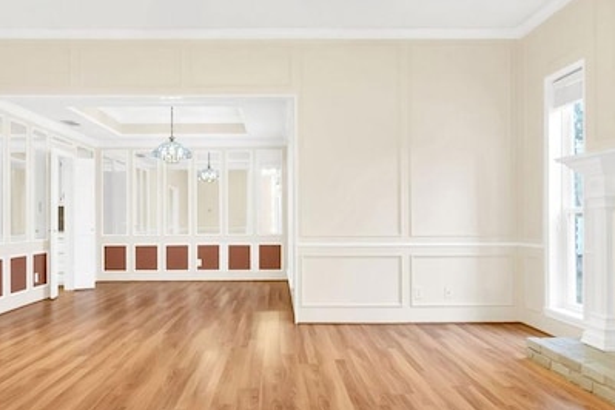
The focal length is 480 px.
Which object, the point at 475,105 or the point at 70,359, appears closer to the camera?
the point at 70,359

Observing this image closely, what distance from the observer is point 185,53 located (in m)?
5.05

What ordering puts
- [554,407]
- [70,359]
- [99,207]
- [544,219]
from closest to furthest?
[554,407]
[70,359]
[544,219]
[99,207]

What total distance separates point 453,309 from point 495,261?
0.67 metres

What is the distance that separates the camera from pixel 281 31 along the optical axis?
506cm

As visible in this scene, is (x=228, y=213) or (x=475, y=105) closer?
(x=475, y=105)

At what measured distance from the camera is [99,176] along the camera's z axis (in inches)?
358

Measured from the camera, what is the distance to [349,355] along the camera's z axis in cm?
393

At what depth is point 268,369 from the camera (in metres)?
3.51

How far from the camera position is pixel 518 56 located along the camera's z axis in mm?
5240

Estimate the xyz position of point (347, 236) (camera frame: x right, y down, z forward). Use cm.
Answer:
(42, 34, 513)

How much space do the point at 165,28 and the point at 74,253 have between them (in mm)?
4611

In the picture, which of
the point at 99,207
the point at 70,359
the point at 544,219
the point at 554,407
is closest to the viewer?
the point at 554,407

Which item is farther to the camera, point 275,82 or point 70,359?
point 275,82

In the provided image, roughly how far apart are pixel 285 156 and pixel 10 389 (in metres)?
7.09

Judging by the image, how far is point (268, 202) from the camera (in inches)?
373

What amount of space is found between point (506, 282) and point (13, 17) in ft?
18.7

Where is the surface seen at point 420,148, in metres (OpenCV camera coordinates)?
(1.18, -0.59, 5.19)

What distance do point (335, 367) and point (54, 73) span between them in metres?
4.12

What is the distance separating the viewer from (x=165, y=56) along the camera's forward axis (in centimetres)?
504

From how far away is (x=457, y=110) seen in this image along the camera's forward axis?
5.23 meters

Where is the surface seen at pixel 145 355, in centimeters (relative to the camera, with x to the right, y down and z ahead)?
(-135, 125, 384)

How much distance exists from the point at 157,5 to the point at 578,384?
455 centimetres
